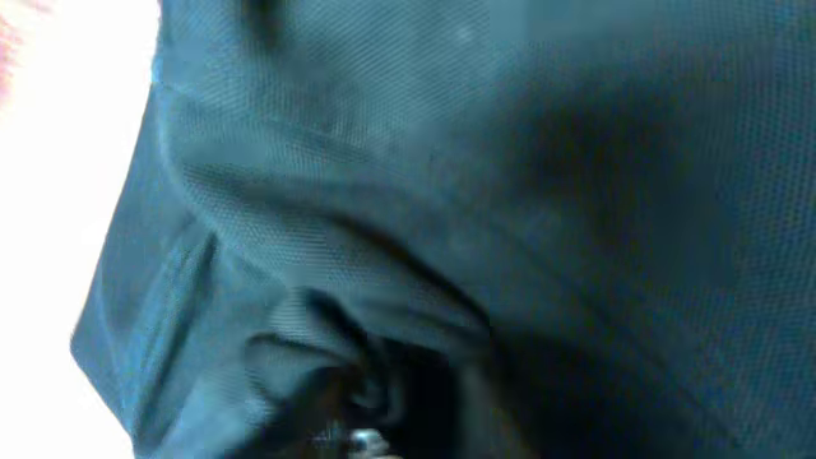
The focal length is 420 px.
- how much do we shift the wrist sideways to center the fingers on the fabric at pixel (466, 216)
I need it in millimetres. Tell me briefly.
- 13 millimetres right, more or less.
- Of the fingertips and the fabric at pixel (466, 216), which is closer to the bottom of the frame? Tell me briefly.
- The fingertips are nearer the bottom of the frame than the fabric at pixel (466, 216).
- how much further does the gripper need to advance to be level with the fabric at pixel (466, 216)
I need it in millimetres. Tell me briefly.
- Still 9 millimetres.
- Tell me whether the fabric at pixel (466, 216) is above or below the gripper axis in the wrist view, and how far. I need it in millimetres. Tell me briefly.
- Just 37 millimetres up.
